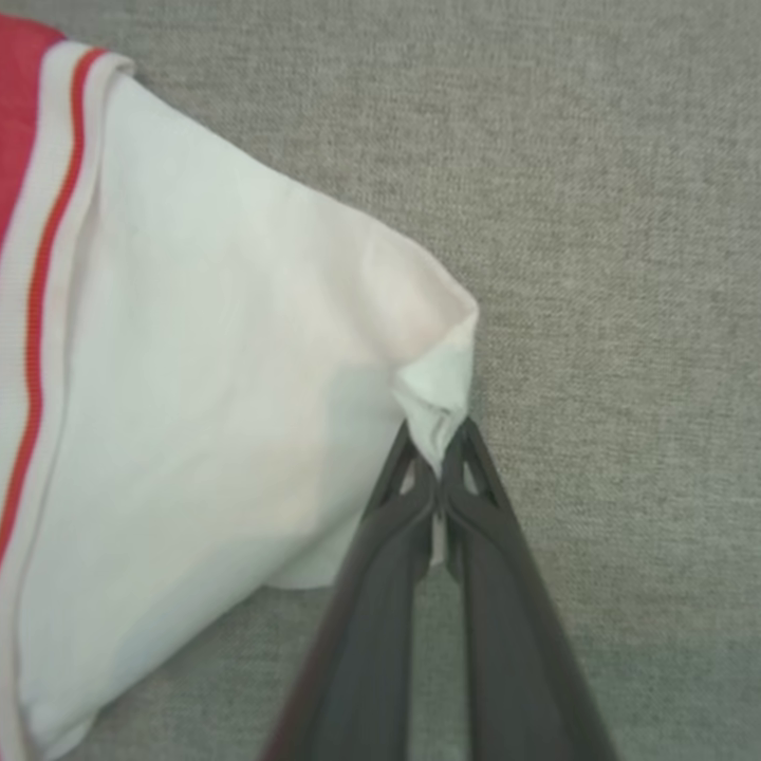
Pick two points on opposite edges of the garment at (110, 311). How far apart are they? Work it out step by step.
Real size ≈ 14.1 cm
Opposite edges: (110, 53), (110, 699)
Size in pixels = 699 − 53 = 646 px
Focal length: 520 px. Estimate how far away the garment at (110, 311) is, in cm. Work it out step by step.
Distance = focal length × real size ÷ size in pixels = 520 × 14.1 ÷ 646 = 11.3 cm
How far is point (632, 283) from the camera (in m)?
0.119
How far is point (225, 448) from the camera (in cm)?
10.9
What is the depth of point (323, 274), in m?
0.109
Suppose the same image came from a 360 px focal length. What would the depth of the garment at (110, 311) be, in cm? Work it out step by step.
Distance = focal length × real size ÷ size in pixels = 360 × 14.1 ÷ 646 = 7.9 cm
